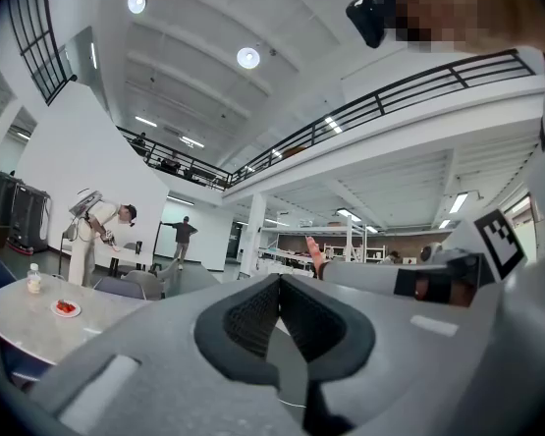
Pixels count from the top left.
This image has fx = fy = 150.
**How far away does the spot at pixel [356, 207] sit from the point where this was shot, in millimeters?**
3410 millimeters.

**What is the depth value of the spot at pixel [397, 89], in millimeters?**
About 1355 millimeters.

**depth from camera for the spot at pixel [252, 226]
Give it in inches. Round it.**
About 122 inches.

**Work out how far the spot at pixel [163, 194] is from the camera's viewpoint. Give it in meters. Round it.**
The depth is 2.82 meters.

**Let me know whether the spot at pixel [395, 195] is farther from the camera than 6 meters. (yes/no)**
no

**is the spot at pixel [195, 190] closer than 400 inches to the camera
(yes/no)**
yes

